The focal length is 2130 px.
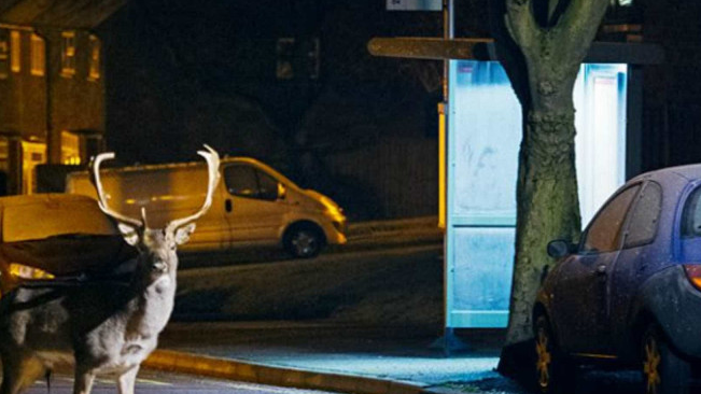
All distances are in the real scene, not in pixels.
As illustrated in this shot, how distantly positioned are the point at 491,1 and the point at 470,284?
2972mm

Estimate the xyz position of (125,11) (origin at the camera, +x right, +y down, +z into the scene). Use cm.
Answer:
(-565, -466, 5342)

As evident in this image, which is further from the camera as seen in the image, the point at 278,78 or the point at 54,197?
the point at 278,78

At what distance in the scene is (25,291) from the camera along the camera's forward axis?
12.7 metres

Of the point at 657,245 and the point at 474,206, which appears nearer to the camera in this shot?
the point at 657,245

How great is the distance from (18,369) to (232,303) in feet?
58.8

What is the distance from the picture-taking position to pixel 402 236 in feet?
146

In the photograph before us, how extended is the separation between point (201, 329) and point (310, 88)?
3046cm

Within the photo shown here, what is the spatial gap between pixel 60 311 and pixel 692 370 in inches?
187

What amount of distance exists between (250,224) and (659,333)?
26.6 m

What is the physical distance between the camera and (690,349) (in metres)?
14.3

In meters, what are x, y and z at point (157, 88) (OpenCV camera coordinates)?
(-4.93, -2.77, 54.52)

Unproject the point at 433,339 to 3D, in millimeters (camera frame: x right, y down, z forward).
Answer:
(874, 1503, 22502)

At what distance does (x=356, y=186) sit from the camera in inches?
2185

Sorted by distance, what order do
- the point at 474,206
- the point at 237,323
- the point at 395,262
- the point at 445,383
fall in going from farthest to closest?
the point at 395,262 > the point at 237,323 > the point at 474,206 > the point at 445,383

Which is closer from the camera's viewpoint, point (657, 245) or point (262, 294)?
point (657, 245)

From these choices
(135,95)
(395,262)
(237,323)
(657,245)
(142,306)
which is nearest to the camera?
(142,306)

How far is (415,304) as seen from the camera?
88.8 ft

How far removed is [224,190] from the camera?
133 feet

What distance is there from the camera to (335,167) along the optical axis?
182 feet

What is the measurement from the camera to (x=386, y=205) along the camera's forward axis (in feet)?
181

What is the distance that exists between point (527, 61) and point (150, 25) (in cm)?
3579

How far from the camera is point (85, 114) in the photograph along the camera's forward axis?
56.4m
